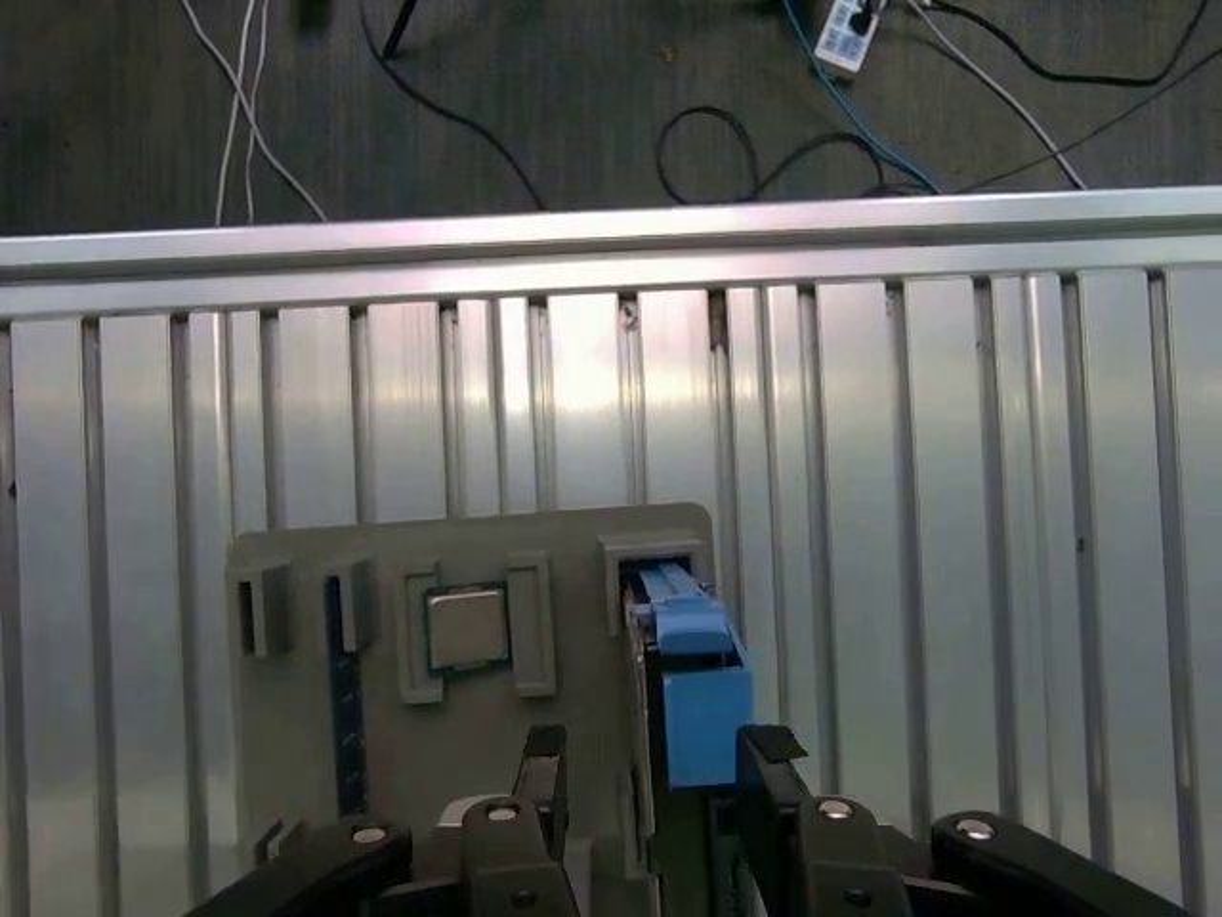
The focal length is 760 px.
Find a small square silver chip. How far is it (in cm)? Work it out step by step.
Pixel: (463, 627)
Edges: (465, 589), (469, 669)
Size in pixels = sqrt((469 - 465)**2 + (669 - 589)**2) = 80 px
True size ~ 3.3 cm
Depth = focal length * true size / size in pixels = 760 * 3.3 / 80 = 31.4 cm
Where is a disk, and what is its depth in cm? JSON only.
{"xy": [692, 673], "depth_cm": 17.5}
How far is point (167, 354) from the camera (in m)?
0.33
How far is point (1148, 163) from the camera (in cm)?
120.6
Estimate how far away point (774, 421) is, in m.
0.34
